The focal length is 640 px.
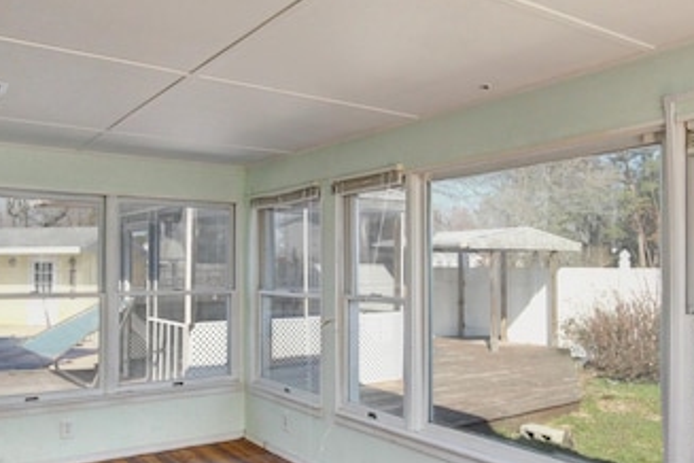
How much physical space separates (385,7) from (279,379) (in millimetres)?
3590

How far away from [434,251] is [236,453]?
2.38 metres

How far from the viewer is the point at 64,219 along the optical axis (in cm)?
468

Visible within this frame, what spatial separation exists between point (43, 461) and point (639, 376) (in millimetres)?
3925

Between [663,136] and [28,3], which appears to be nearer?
[28,3]

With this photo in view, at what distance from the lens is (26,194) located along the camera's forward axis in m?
4.51

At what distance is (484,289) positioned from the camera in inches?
139

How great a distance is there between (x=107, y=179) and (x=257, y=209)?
1207 millimetres

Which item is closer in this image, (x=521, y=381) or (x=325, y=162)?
(x=521, y=381)

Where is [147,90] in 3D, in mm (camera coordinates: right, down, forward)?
(-945, -665, 3007)

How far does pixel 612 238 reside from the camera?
285cm

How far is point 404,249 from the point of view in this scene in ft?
12.5

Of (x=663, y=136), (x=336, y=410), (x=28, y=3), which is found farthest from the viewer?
(x=336, y=410)

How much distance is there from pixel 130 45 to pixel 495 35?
1.35 metres

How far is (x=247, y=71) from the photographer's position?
2.73 meters

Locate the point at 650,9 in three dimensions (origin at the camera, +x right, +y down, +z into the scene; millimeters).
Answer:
(986, -720, 2118)

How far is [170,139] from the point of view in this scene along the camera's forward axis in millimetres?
4193

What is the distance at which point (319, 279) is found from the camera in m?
4.60

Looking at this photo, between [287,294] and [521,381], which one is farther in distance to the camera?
[287,294]

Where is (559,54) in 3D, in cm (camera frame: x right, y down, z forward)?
(84, -70, 256)

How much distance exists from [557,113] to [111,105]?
220 centimetres

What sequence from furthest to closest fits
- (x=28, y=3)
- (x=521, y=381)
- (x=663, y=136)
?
(x=521, y=381), (x=663, y=136), (x=28, y=3)

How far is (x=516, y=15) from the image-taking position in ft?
7.09
